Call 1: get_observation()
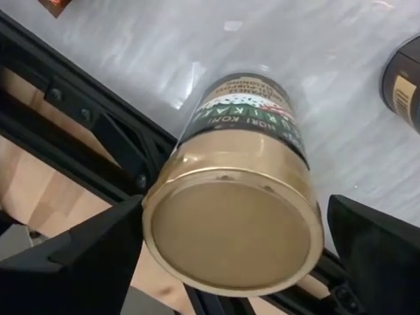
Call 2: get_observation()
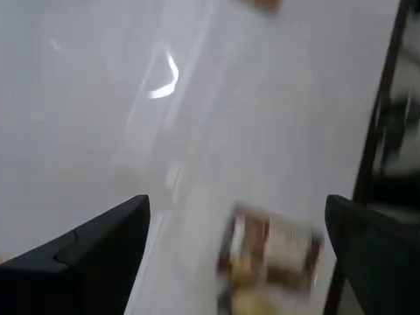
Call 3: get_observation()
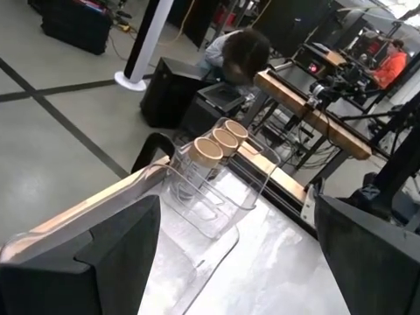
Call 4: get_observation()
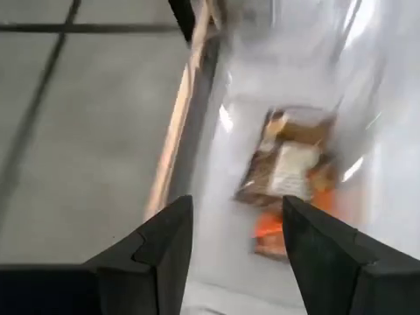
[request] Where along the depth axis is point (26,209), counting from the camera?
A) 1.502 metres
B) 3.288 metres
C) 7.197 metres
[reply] A
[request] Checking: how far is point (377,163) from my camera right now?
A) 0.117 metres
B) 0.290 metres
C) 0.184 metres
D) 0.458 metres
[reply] B
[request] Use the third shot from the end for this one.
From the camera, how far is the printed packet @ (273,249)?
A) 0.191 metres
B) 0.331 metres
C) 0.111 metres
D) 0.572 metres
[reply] B
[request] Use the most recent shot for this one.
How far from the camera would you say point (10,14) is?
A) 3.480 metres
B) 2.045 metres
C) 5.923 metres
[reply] B
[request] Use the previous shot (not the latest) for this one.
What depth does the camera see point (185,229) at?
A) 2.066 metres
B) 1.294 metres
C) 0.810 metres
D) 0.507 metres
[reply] D
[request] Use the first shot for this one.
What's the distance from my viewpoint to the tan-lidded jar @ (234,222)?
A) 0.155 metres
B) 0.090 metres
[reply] B
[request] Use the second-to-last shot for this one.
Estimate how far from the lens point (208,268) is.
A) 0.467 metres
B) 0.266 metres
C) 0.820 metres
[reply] A
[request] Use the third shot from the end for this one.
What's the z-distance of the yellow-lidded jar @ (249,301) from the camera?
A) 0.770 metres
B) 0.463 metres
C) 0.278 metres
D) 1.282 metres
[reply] C
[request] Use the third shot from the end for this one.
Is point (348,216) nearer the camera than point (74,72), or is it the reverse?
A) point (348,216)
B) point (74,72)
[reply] A
